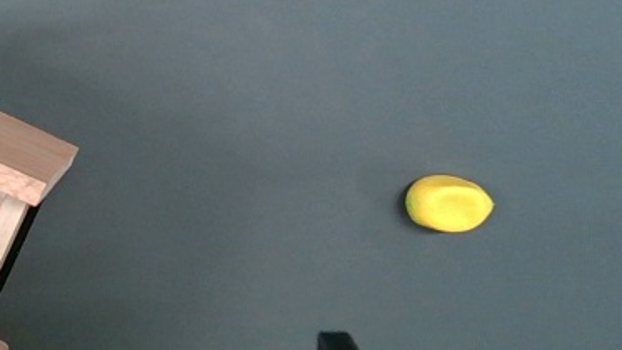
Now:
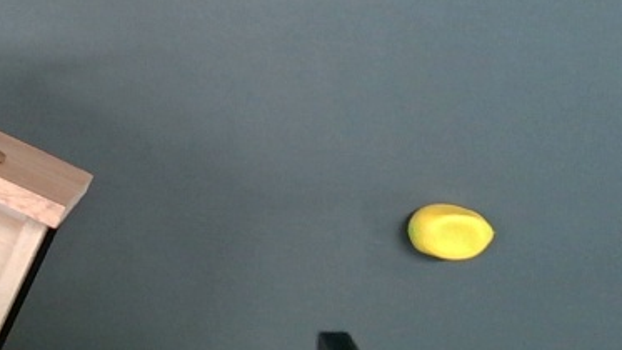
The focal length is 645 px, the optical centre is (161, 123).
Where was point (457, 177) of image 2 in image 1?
[457, 147]
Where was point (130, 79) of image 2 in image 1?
[118, 46]
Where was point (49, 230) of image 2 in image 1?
[30, 208]
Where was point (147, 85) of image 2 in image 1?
[136, 53]
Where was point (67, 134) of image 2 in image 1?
[53, 103]
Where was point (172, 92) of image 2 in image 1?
[162, 59]
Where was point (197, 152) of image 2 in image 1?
[188, 122]
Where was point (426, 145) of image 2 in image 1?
[425, 115]
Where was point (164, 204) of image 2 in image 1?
[154, 176]
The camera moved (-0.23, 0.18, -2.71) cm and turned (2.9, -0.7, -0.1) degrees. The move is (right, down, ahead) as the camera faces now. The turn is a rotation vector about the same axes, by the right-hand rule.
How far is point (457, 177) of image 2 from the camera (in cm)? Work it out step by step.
In image 1: (457, 147)
Lens distortion: small
Without the rotation = (457, 147) rotated by (-2.9, 0.7, 0.1) degrees = (467, 181)
Shift in x = 467 − 457 = 10 px
Pixels from centre = 467 − 161 = 306 px
Depth = (focal length × move right − pixels from centre × move ahead) / shift = (645 × (-0.23) − 306 × (-2.71)) / 10 = (-148.35 − (-829.26)) / 10 = 680.91 / 10 = 68.1 cm
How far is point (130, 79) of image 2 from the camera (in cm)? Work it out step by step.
In image 1: (118, 46)
Lens distortion: small
Without the rotation = (118, 46) rotated by (-2.9, 0.7, 0.1) degrees = (126, 79)
Shift in x = 126 − 130 = -4 px, too small to triangulate
Depth ≈ 67.7 cm
